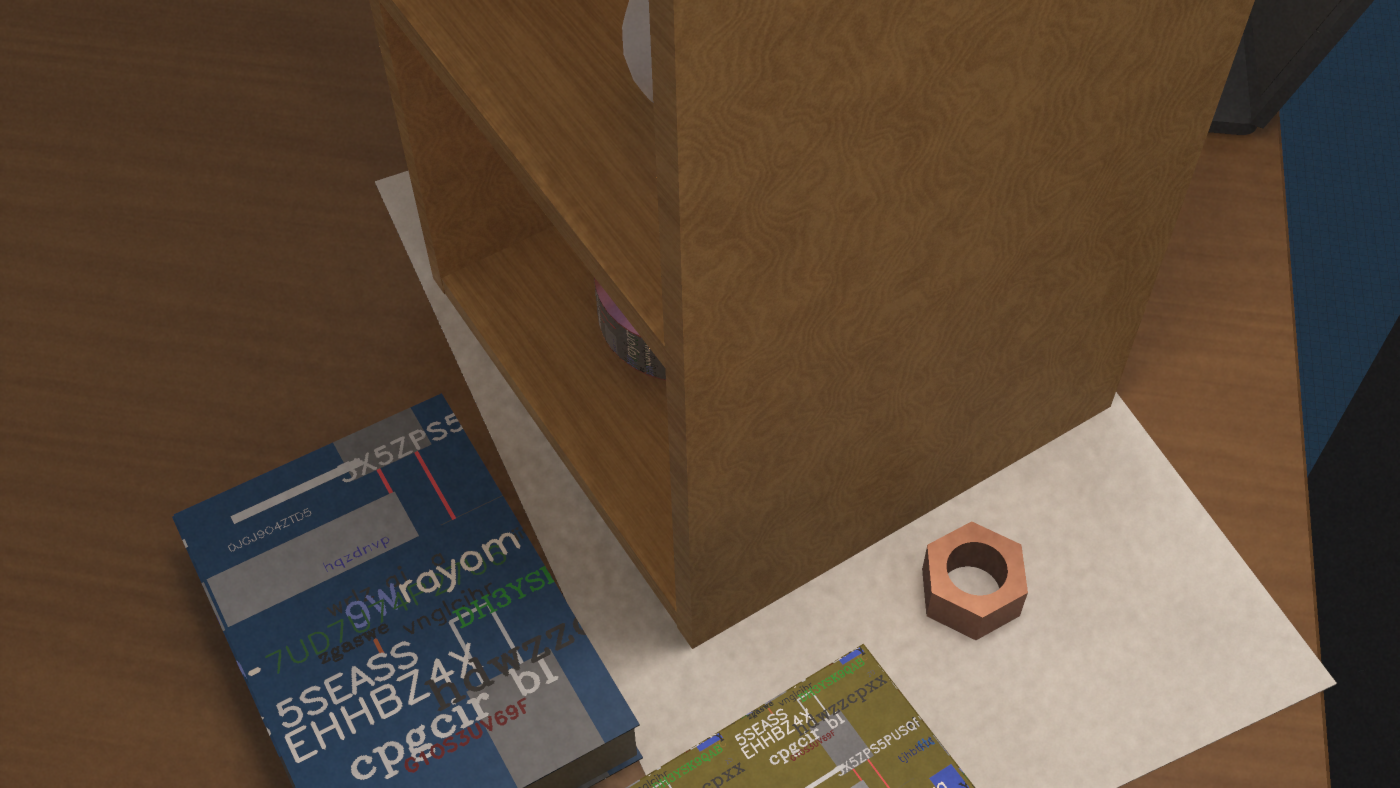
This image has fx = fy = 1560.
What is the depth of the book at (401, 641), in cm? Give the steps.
Actual size ≈ 12.0 cm
Opposite edges: (257, 707), (549, 575)
Size in pixels = √((549 - 257)² + (707 - 575)²) = 320 px
Distance = focal length · actual size / size in pixels = 1560 · 12.0 / 320 = 58.5 cm
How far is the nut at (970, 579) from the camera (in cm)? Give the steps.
Actual size ≈ 4.3 cm
Opposite edges: (925, 558), (1023, 604)
Size in pixels = √((1023 - 925)² + (604 - 558)²) = 108 px
Distance = focal length · actual size / size in pixels = 1560 · 4.3 / 108 = 62.1 cm
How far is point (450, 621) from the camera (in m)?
0.607
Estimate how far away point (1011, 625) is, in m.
0.640
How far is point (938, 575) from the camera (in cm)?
63.0
